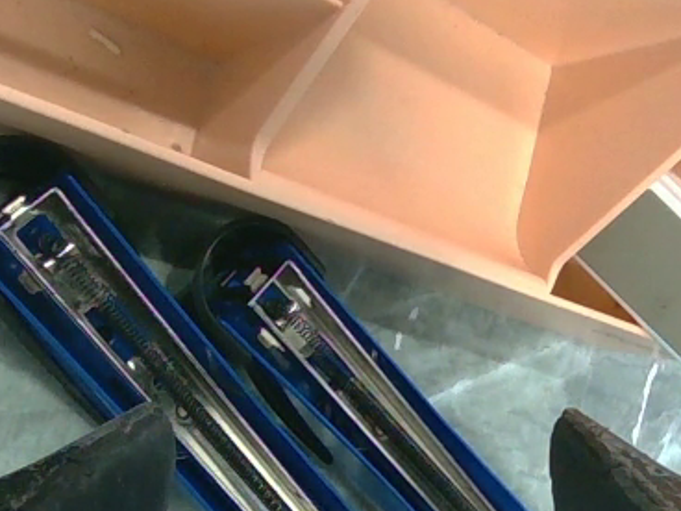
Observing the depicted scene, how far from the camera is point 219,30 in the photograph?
156 millimetres

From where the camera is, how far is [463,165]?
0.629 ft

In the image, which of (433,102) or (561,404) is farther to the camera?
(561,404)

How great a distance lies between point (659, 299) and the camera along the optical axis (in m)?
0.20

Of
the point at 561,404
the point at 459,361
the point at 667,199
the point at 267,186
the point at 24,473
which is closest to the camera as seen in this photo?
the point at 24,473

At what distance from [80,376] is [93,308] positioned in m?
0.01

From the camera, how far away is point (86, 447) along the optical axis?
0.387ft

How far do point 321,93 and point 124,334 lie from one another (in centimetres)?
6.4

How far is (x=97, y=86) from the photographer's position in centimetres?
16.2

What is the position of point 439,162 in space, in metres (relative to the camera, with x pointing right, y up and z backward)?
(0.023, 0.022, -0.188)

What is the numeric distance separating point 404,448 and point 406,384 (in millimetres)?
16

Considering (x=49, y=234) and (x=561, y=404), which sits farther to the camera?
(x=561, y=404)

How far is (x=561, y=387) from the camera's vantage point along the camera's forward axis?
249 millimetres

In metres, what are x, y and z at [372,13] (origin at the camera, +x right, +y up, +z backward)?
(0.007, 0.052, -0.178)

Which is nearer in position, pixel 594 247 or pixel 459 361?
pixel 594 247

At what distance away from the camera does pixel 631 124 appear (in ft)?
0.58

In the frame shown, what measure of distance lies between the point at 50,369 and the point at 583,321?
0.13 m

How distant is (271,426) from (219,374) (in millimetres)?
18

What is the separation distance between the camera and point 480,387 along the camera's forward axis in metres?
0.23

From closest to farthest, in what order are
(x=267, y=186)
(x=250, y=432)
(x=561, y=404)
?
(x=267, y=186) < (x=250, y=432) < (x=561, y=404)

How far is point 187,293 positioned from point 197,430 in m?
0.03

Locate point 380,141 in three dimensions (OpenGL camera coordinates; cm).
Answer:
(0.9, 2.5, -18.0)

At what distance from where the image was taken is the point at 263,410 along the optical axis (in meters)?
0.17
